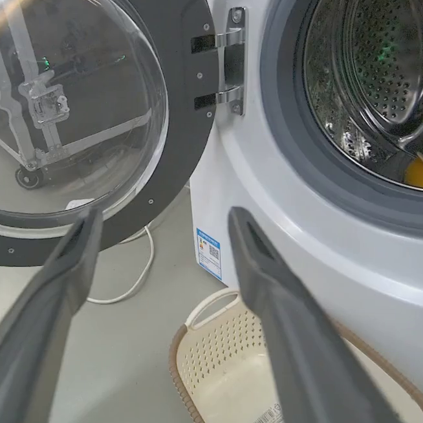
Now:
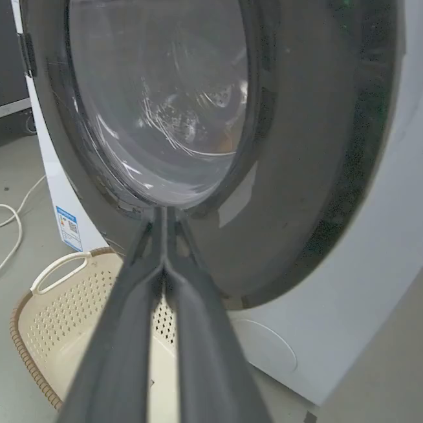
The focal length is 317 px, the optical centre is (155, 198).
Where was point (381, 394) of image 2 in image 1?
out of view
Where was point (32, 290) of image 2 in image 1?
[187, 325]
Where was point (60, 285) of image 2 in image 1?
[211, 321]
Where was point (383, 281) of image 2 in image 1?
out of view
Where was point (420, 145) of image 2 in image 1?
out of view
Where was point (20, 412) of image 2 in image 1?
out of view
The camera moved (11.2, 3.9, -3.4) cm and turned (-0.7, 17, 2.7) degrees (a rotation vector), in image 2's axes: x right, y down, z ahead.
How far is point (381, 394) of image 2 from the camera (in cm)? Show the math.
Same point in image 1: out of view, so can't triangulate
Depth ≈ 51.8 cm
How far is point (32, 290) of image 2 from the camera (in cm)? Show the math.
Same point in image 1: (187, 325)
Lens distortion: small
Without the rotation = (187, 325) rotated by (0.7, -17, -2.7) degrees = (98, 323)
Disparity in x = 98 − 32 = 66 px
Pixels from centre = 98 − 155 = -57 px
Depth = (focal length × move right − pixels from centre × move ahead) / disparity = (317 × 11.2 − (-57) × (-3.4)) / 66 = (3550.4 − 193.8) / 66 = 3356.6 / 66 = 50.9 cm
